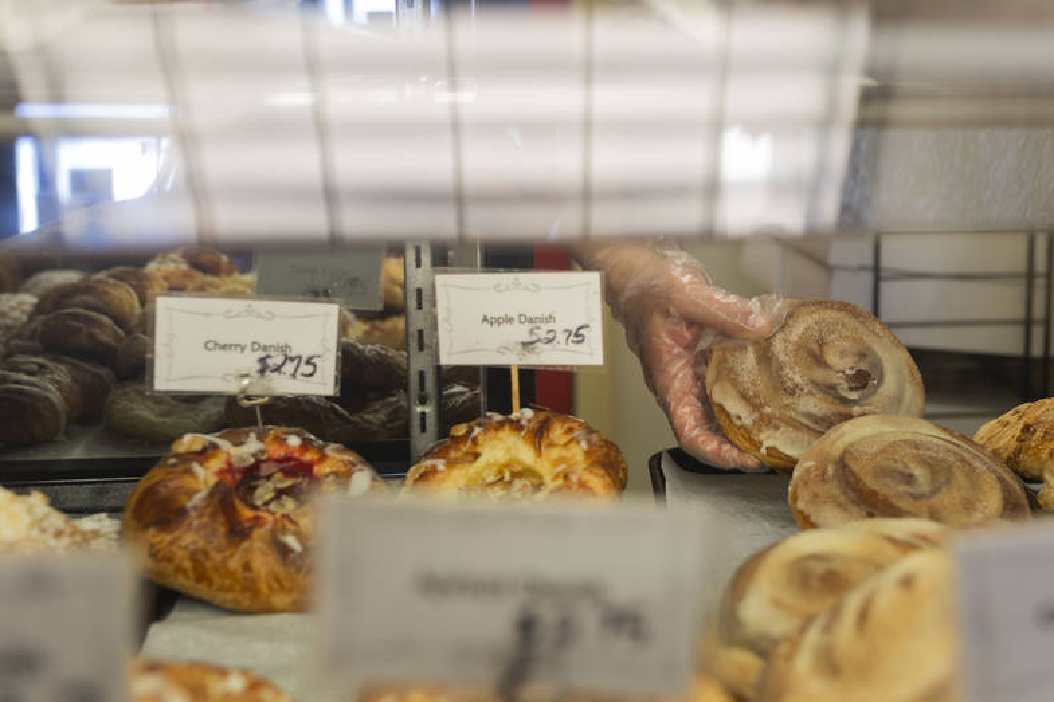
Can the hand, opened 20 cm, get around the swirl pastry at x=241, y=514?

Yes.

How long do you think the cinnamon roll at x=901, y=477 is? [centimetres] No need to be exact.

10

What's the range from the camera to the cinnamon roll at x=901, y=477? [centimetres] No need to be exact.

62

